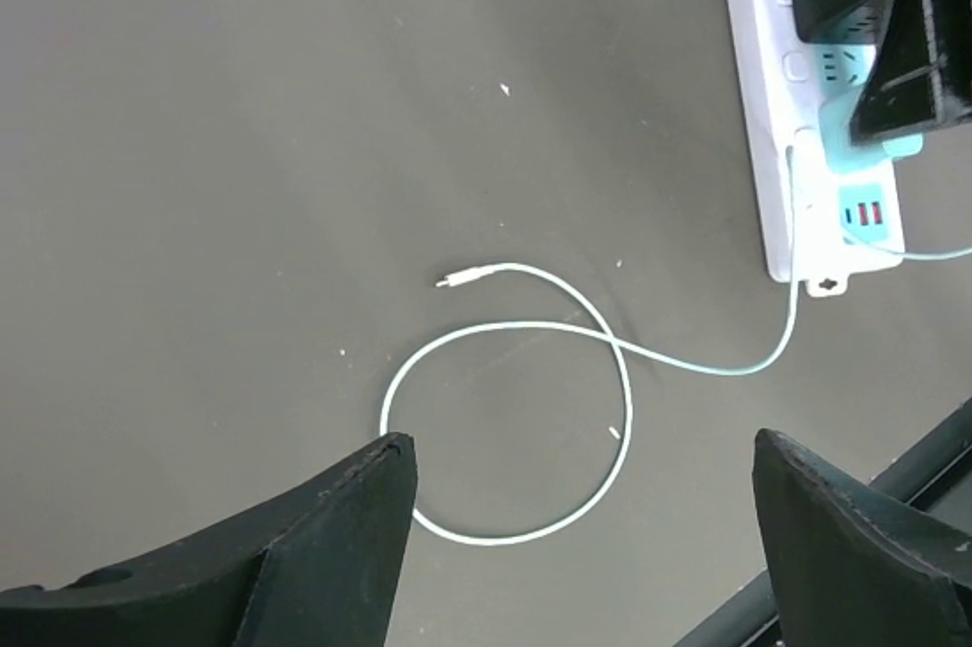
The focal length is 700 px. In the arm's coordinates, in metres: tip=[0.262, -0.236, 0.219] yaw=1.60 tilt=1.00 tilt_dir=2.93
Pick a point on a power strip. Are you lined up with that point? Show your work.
Power strip: at (804, 87)
Where the gripper would land if it went straight down: (447, 432)
Error right in the picture ≈ 0.190 m
Error up in the picture ≈ 0.188 m
Picture right, in the arm's axes = (cos(yaw), sin(yaw)) = (cos(1.60), sin(1.60)) = (-0.029, 1.000)
Picture up, in the arm's axes = (-sin(yaw), cos(yaw)) = (-1.000, -0.029)
Move = error right · picture right + error up · picture up = 0.190 · (-0.029, 1.000) + 0.188 · (-1.000, -0.029) = (-0.194, 0.185) m
Goal = tip + move = (0.262, -0.236) + (-0.194, 0.185) = (0.068, -0.051) m
Length of the move = √((-0.194)² + 0.185²) = 0.268 m
Lined up (within 0.02 m)? 0.268 ≥ 0.02, so no
